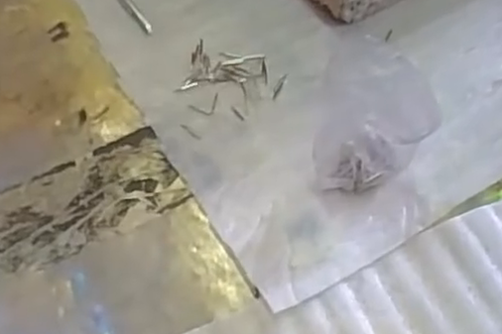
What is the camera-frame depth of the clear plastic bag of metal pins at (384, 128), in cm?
32.5
